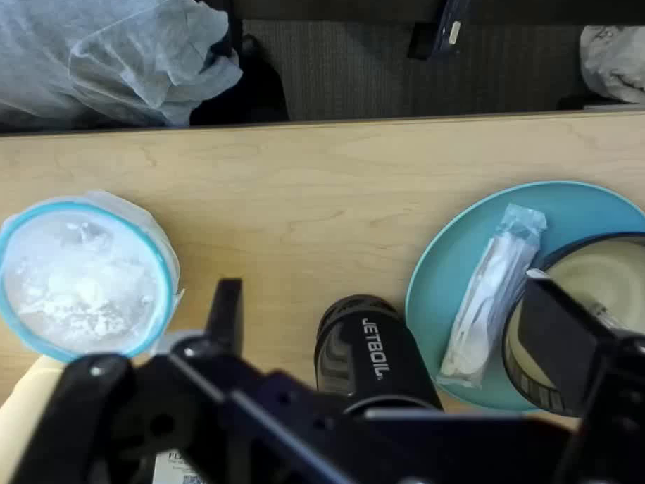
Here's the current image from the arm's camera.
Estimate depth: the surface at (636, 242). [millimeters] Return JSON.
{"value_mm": 506}
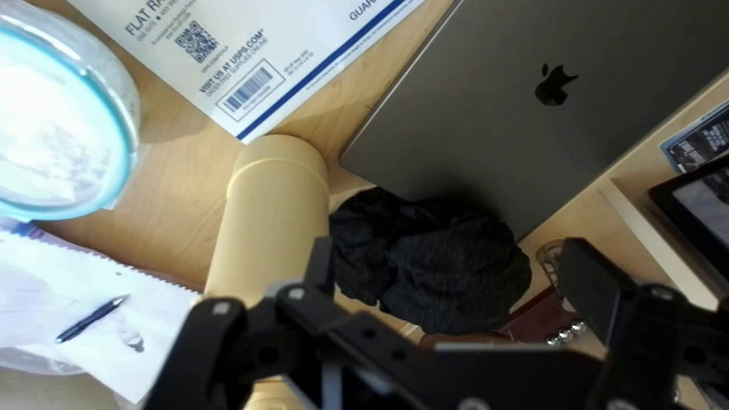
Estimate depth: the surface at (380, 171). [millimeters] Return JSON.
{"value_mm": 424}
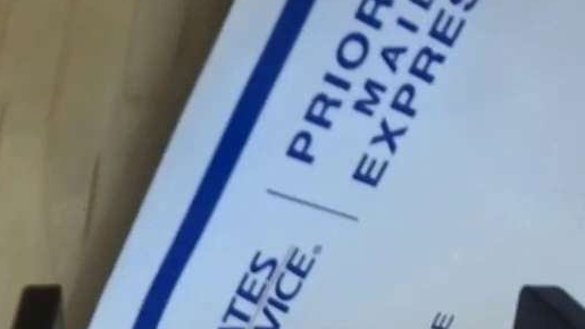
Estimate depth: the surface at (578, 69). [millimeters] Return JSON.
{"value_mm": 232}
